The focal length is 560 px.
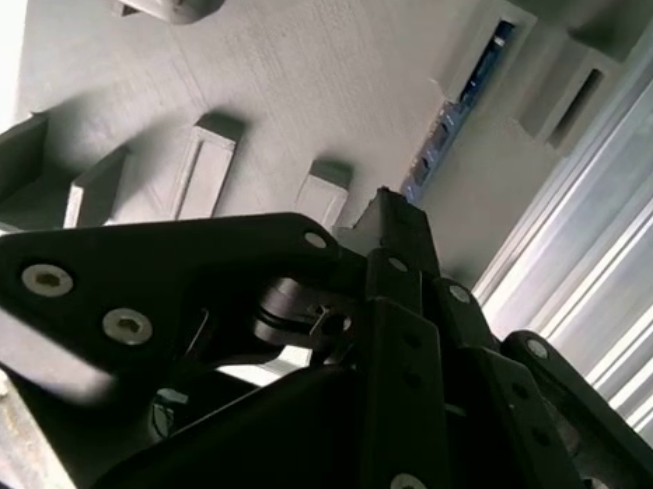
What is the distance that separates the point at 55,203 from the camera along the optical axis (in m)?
0.230

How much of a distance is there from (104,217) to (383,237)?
14.7 centimetres

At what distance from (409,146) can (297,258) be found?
0.127 meters

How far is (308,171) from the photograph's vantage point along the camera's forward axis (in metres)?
0.221

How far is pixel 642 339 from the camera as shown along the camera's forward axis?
0.265m

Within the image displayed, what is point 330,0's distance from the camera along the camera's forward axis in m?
0.199

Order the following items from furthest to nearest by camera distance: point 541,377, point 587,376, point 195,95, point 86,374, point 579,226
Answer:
1. point 587,376
2. point 579,226
3. point 195,95
4. point 541,377
5. point 86,374

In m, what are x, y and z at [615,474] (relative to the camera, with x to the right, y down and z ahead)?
(0.054, 0.043, 0.098)

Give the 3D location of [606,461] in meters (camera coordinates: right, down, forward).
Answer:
(0.053, 0.041, 0.101)

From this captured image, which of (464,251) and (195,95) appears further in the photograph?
(464,251)

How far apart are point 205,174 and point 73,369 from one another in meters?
0.160

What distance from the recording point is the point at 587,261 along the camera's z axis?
9.71 inches

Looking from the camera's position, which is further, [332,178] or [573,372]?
[332,178]

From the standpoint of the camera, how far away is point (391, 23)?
0.660ft

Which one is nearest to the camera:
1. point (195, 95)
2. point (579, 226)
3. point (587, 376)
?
point (195, 95)

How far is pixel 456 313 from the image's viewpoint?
121mm

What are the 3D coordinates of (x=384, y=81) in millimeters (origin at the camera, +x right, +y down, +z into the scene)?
(22, -61, 211)

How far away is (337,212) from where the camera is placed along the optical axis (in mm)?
225

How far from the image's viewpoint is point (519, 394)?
9.3cm

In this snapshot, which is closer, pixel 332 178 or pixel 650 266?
pixel 332 178

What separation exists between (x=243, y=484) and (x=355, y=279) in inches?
2.36

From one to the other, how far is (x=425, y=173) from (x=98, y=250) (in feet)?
0.473
